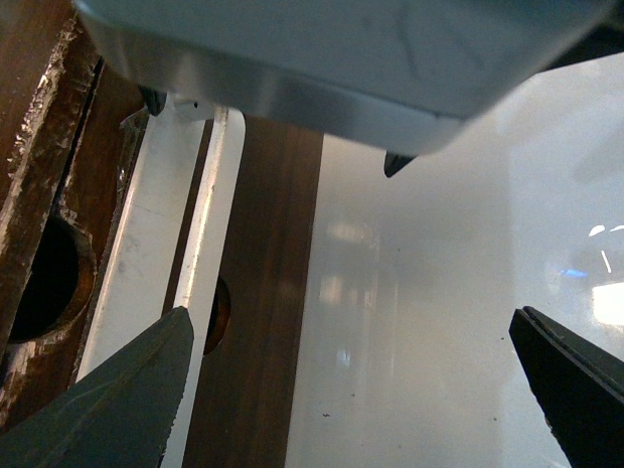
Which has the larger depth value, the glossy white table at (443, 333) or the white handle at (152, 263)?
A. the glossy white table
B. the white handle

A

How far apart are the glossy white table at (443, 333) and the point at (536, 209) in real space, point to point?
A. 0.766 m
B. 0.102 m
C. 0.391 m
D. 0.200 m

B

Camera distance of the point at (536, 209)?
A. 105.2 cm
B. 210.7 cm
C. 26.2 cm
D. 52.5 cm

C

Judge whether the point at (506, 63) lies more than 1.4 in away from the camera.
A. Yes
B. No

A

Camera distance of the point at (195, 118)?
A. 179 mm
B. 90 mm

A

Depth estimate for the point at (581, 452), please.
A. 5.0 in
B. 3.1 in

B

